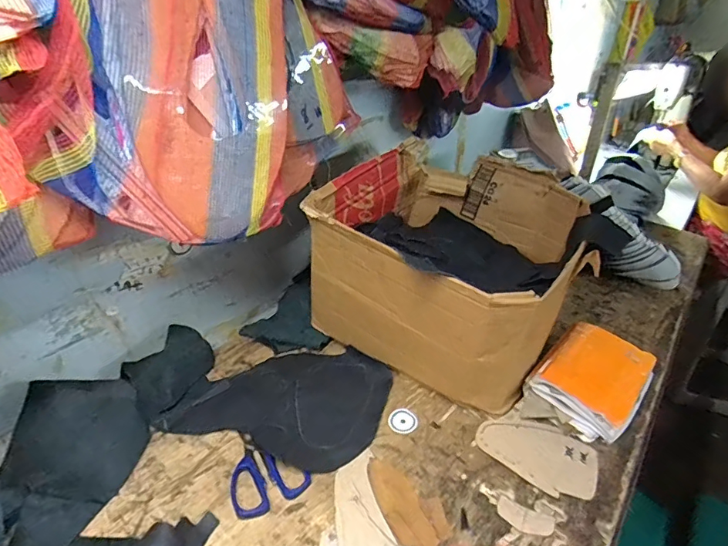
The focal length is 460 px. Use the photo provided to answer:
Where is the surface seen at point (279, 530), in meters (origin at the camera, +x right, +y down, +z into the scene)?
(-0.090, 0.281, 0.512)

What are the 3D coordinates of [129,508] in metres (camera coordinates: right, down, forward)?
(-0.258, 0.262, 0.542)

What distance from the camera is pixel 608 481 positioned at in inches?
21.51

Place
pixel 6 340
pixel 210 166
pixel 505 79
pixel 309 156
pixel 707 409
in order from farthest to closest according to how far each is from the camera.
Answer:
pixel 707 409, pixel 505 79, pixel 309 156, pixel 6 340, pixel 210 166

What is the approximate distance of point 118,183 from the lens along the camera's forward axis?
1.500ft

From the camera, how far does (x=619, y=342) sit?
0.72m

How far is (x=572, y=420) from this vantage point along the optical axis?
2.023 feet

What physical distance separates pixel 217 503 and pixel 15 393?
10.97 inches

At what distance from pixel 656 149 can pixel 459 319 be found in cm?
137.0

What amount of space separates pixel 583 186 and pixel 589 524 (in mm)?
738

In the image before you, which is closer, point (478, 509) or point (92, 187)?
point (92, 187)

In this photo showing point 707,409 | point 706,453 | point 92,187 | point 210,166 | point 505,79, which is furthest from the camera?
point 707,409

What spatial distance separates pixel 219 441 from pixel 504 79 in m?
0.78

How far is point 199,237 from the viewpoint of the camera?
20.21 inches

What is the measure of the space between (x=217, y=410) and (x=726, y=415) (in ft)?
5.84

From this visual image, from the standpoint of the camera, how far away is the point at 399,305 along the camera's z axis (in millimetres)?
612

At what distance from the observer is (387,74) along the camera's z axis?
0.66m

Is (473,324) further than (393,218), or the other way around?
(393,218)

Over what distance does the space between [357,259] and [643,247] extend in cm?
68.2

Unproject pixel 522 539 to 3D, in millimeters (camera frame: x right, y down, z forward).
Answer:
(177, 297, 495)

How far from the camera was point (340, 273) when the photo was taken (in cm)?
66.3

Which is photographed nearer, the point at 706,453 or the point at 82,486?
the point at 82,486

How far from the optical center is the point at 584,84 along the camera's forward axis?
71.58 inches
